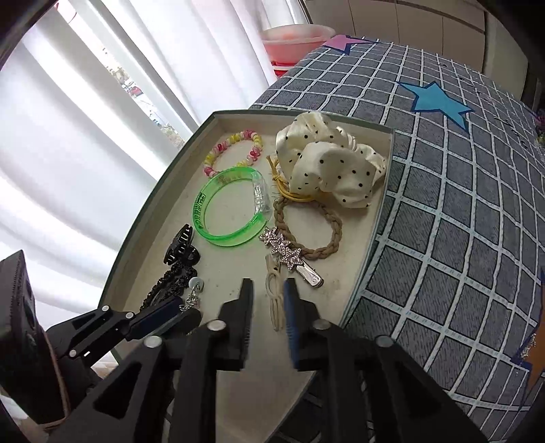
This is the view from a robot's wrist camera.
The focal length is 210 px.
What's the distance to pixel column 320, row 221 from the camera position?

Pixel column 320, row 221 sits about 16.0 cm away.

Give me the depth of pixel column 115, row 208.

Somewhere near 45.8 cm.

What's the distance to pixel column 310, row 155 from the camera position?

12.2 cm from the camera.

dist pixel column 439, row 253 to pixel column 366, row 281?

That's roughly 6.7 cm.

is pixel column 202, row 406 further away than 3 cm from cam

Yep.

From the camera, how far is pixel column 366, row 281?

Its depth is about 13.5 cm.

